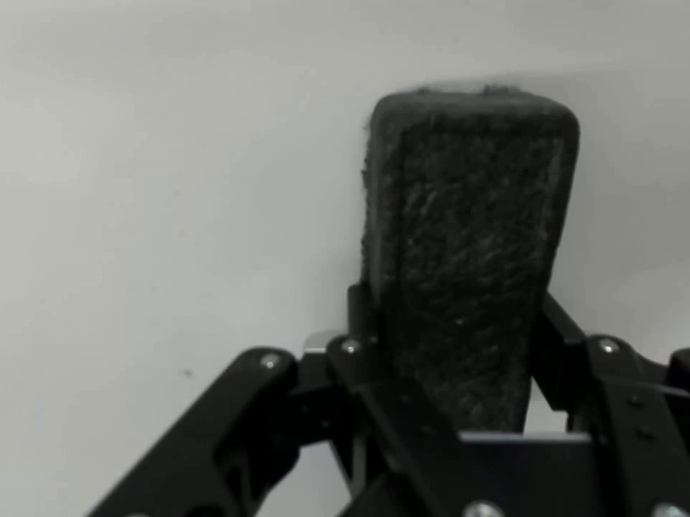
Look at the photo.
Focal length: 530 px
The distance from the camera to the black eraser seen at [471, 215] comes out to 0.141 m.
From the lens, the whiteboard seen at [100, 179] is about 0.158 m away.
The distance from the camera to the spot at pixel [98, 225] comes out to 0.164 m.
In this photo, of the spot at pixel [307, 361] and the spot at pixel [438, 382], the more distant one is the spot at pixel [438, 382].
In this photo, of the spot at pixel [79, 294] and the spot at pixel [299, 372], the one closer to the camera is the spot at pixel [299, 372].
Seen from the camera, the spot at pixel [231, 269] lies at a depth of 0.176 m.
